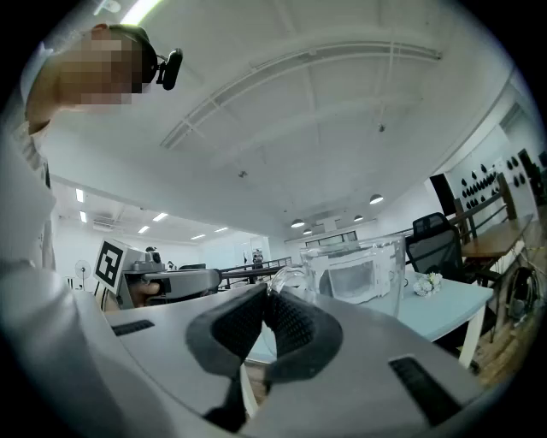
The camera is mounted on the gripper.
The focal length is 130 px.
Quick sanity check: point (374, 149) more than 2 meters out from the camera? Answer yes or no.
Yes.

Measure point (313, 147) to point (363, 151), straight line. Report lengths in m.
Straight line: 1.70 meters.

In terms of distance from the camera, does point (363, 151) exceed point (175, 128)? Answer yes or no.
Yes.

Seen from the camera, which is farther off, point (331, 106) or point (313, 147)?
The more distant is point (313, 147).

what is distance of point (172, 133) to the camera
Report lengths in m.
About 1.61 meters from the camera.

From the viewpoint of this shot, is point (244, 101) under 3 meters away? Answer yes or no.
Yes.

